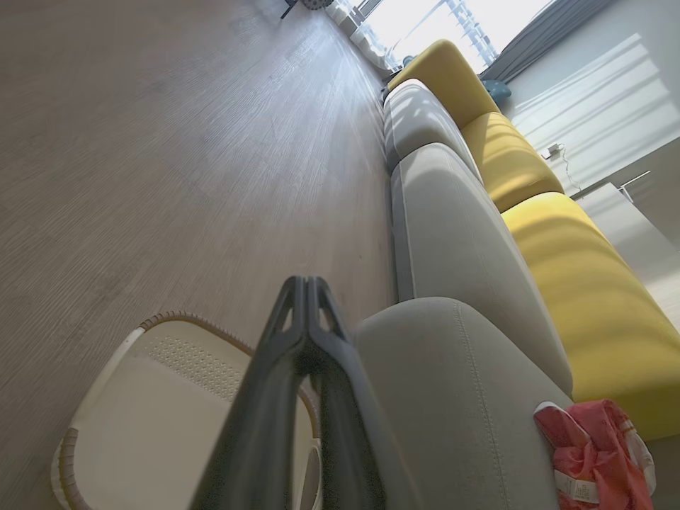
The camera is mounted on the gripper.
| camera-to-clothing at (594, 453) distance | 19.5 in |
| pixel (557, 242) camera range | 61.5 in |
| depth at pixel (136, 482) | 14.9 in |
| measured distance the clothing at (594, 453) to pixel (562, 426) | 1.9 in |
| pixel (168, 232) behind pixel (562, 426) (depth) | 4.4 in |
| farther of pixel (158, 311) and pixel (570, 234) | pixel (570, 234) |
